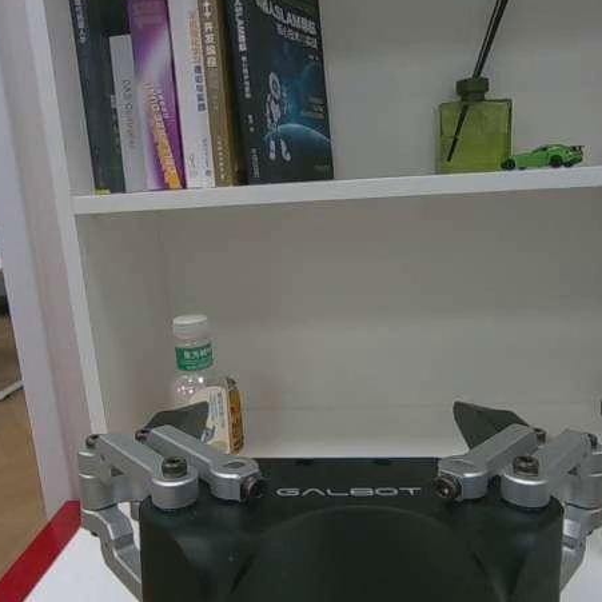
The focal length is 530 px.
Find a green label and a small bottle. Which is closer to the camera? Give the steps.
Green label: pixel (186, 354), depth ≈ 51.2 cm
Small bottle: pixel (479, 150), depth ≈ 64.6 cm
Comparison: 51.2 < 64.6
Closer to the camera: green label
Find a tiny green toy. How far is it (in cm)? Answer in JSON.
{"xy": [553, 156], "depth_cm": 51.0}
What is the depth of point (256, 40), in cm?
52.0
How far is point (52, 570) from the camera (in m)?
0.44
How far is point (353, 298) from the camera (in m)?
0.73
